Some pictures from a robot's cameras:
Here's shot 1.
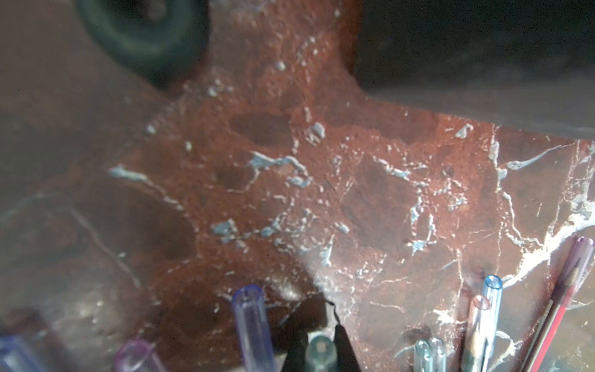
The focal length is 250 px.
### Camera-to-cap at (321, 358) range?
3.2 inches.

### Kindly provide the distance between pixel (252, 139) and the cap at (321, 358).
2.7 inches.

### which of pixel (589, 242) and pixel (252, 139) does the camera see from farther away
Pixel (589, 242).

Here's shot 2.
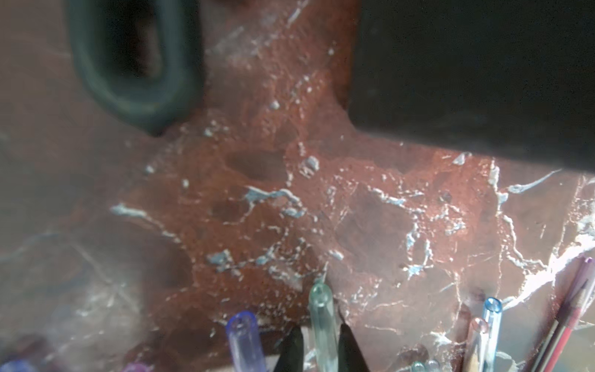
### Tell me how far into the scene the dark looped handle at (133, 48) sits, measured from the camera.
2.4 inches.

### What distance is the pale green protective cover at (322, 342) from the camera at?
3.8 inches.

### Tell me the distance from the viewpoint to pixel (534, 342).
6.2 inches.

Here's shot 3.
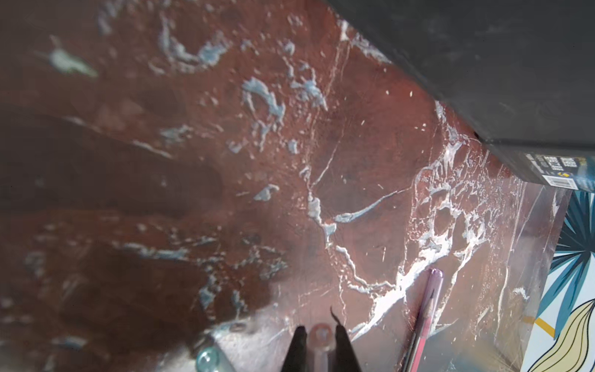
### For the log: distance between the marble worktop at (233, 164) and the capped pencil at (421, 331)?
6.9 inches.

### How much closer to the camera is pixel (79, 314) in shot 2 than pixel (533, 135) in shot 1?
1.8 inches.

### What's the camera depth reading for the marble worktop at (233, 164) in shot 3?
3.4 inches.

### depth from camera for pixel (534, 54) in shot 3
2.9 inches.

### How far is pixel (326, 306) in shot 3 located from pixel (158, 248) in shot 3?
3.2 inches.

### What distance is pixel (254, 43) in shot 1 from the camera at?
2.7 inches.

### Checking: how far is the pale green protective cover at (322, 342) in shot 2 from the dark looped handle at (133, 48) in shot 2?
4.1 inches.

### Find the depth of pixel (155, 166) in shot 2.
2.8 inches.

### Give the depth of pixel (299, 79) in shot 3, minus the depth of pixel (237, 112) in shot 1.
0.9 inches.

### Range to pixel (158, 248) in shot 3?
3.1 inches.

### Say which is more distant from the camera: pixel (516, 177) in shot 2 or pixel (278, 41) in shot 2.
Pixel (516, 177) in shot 2.

